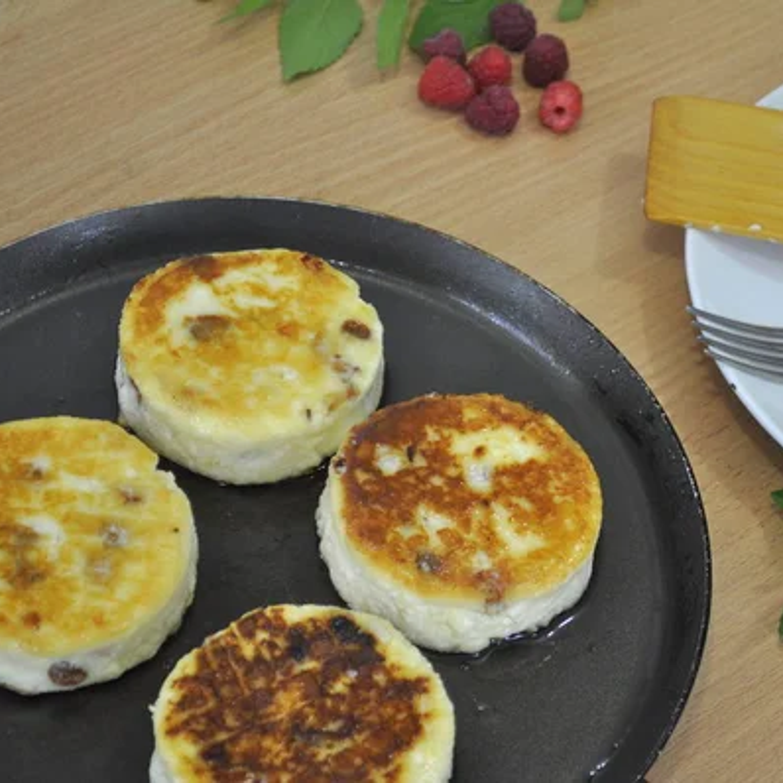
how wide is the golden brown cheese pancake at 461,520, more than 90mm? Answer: nope
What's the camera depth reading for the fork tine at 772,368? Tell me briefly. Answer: 579mm from the camera.
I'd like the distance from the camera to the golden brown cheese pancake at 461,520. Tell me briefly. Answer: Maybe 513mm.
